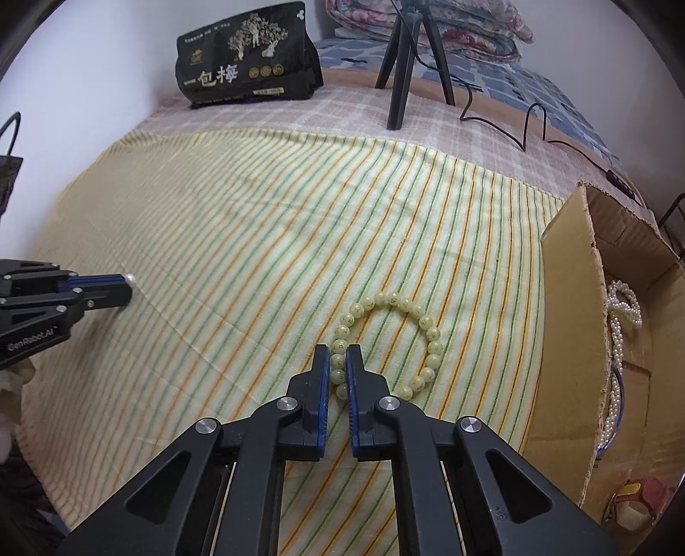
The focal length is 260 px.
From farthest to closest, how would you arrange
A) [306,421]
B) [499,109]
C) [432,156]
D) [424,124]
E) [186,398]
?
[499,109]
[424,124]
[432,156]
[186,398]
[306,421]

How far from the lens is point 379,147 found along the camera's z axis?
0.21 meters

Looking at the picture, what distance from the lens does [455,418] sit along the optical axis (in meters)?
0.11

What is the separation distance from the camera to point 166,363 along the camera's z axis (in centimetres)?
13.1

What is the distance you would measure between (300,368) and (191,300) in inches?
3.33

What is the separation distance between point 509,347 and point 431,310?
0.171ft

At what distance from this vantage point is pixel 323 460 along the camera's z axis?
10.5 cm

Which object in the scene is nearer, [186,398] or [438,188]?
[186,398]

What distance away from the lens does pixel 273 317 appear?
142mm

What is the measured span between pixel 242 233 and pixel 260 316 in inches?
2.59

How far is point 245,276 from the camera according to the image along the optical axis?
15.6 cm

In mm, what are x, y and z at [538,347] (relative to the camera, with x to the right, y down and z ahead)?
(121, 37, 121)

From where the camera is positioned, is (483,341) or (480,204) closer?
(483,341)

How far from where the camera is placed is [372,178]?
192mm

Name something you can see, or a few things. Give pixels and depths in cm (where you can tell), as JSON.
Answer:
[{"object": "tripod", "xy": [407, 53]}, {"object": "black snack bag", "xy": [248, 64]}, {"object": "black cable", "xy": [526, 132]}, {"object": "pearl necklace", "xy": [617, 335]}, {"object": "open cardboard box", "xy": [570, 325]}, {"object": "striped yellow cloth", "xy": [257, 240], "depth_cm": 16.9}]

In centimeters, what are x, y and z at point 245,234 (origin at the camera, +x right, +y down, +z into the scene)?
(-6.3, -3.5, 17.3)

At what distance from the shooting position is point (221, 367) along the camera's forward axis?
12.9cm

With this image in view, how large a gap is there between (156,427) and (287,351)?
0.10m
